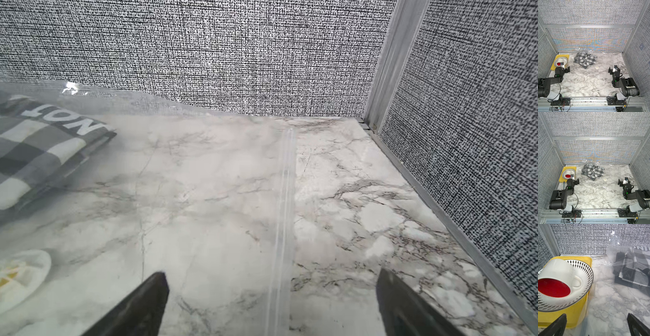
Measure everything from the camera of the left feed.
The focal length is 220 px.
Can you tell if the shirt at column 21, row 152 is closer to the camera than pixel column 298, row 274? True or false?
False

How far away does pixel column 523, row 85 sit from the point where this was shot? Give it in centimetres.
Somewhere near 24.1cm.

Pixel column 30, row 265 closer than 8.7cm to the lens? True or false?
False

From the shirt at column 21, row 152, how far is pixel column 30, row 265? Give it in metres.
About 0.126m.

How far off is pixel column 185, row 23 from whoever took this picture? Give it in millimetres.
Looks like 405mm.

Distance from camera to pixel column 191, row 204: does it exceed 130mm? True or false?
True

